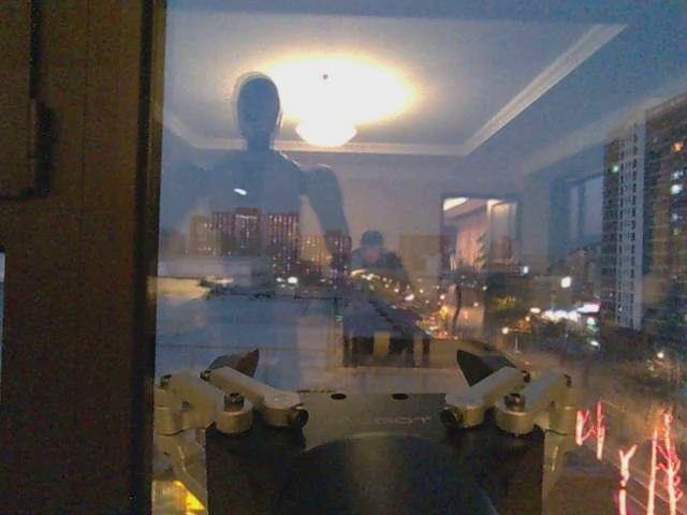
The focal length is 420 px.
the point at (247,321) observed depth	514 millimeters.
